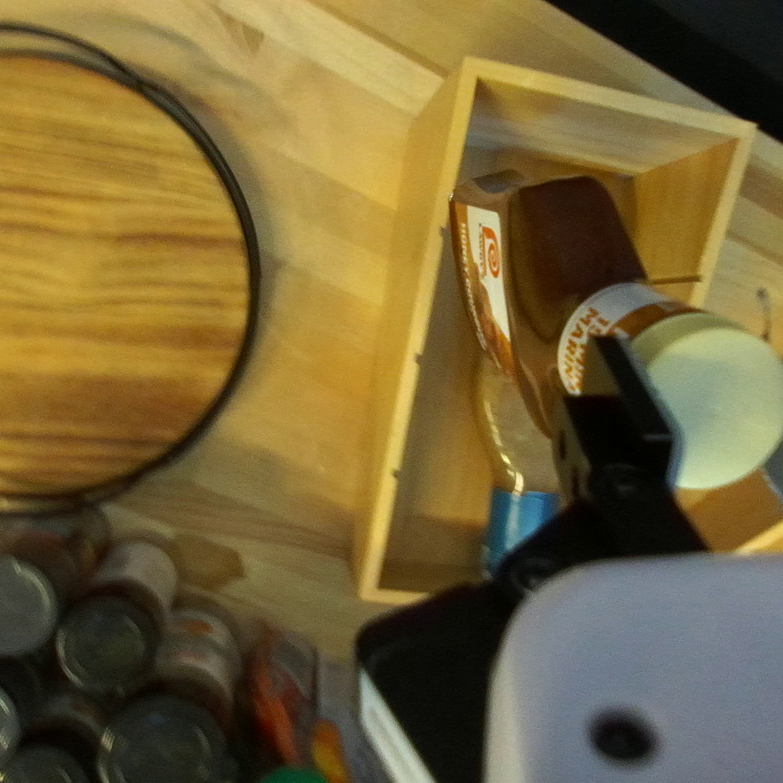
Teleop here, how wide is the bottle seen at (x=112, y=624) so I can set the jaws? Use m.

approx. 0.040 m

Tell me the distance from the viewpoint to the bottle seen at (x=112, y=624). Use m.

approx. 0.342 m

